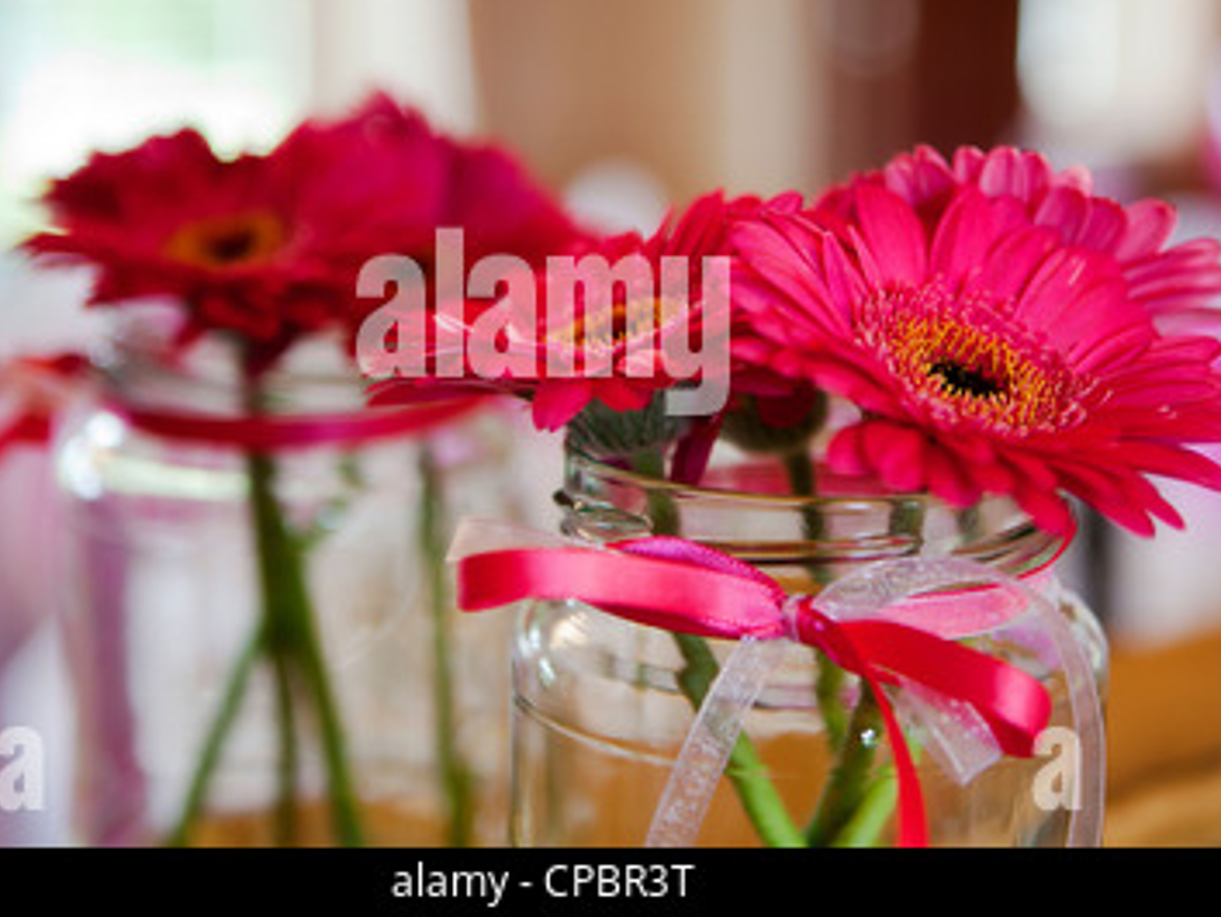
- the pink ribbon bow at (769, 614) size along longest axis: 9 centimetres
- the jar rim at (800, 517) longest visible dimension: 8 centimetres
